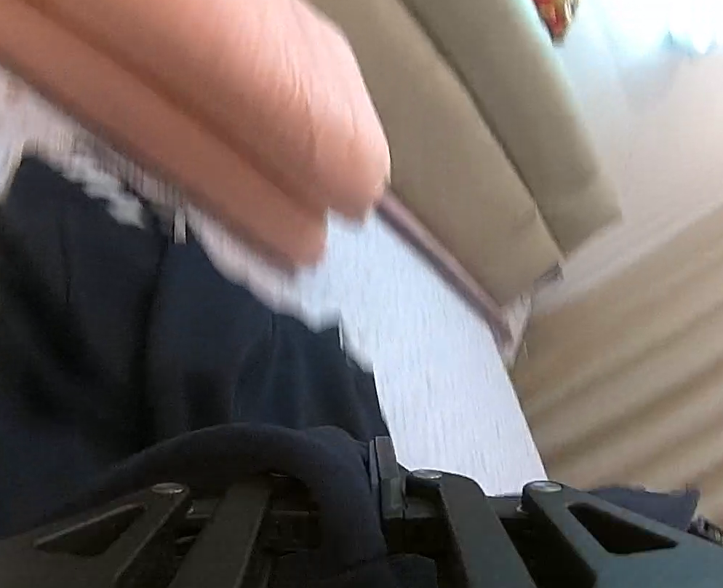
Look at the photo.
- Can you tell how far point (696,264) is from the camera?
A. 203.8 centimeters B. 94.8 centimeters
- A. 203.8 centimeters
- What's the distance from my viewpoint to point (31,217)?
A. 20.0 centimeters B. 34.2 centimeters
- B. 34.2 centimeters
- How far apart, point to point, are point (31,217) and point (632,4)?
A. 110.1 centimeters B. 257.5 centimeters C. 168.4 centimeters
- C. 168.4 centimeters
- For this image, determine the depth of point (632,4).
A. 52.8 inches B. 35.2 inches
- A. 52.8 inches
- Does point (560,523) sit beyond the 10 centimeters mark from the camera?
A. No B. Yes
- A. No
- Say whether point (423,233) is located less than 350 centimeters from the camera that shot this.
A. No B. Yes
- B. Yes
